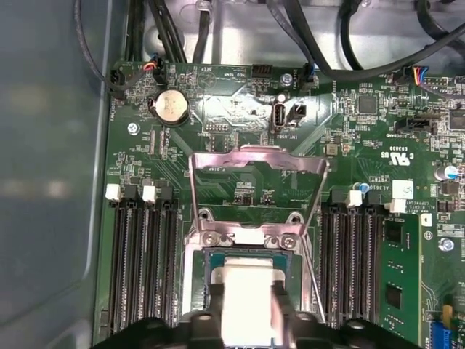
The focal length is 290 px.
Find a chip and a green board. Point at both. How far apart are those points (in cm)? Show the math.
Chip: at (367, 102), depth ~ 18.1 cm
Green board: at (347, 125), depth ~ 18.0 cm
Offset in the image plane ~ 2.0 cm
Depth offset = 18.1 - 18.0 = 0.1 cm
Distance = sqrt(offset in the image plane**2 + depth offset**2) = sqrt(2.0**2 + 0.1**2) = 2.0 cm
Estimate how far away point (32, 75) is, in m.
0.12
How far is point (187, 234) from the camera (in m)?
0.17
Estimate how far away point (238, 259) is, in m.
0.16
